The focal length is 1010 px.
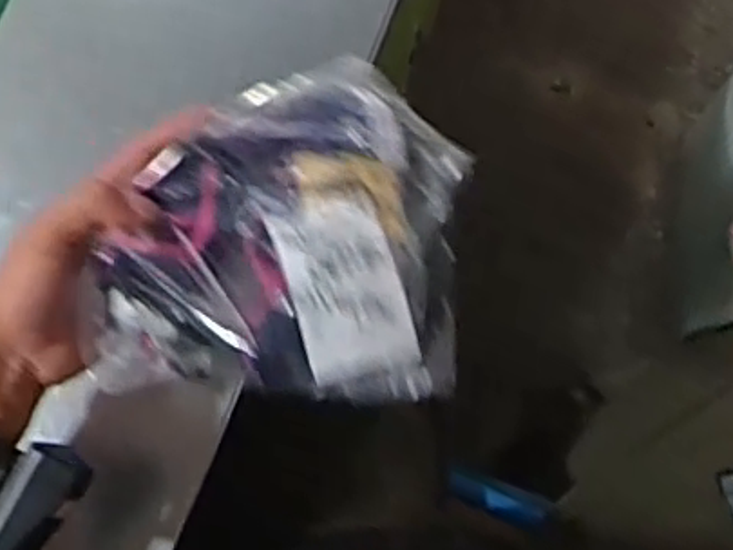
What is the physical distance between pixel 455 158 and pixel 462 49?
1132 millimetres

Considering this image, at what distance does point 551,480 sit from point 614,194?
54.1 cm

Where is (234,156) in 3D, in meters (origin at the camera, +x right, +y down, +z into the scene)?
(-0.064, -0.057, 0.486)

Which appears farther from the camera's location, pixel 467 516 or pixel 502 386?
pixel 502 386

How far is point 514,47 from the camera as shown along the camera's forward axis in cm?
154.4

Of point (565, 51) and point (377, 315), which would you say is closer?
point (377, 315)

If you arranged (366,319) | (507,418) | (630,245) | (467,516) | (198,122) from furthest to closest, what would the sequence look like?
(630,245) → (507,418) → (467,516) → (198,122) → (366,319)

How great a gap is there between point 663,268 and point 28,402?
115.8 centimetres

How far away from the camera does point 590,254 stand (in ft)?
4.829

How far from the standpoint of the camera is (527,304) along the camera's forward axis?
1.483 metres

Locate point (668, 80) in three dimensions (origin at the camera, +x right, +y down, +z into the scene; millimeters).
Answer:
(442, -285, 1484)

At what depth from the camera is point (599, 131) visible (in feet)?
4.944

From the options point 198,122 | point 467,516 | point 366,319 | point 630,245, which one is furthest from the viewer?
point 630,245

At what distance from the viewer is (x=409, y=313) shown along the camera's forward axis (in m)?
0.451

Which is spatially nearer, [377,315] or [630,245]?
[377,315]

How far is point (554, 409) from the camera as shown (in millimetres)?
1313

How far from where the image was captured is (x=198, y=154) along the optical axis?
493 mm

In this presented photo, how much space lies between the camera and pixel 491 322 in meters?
1.533

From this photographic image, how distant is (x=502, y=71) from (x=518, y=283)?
0.336 m

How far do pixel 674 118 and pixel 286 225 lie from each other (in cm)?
117.6

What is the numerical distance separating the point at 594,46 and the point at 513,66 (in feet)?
0.426

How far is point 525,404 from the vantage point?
1383 millimetres

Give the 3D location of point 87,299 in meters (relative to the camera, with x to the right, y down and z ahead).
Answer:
(-0.140, 0.012, 0.503)
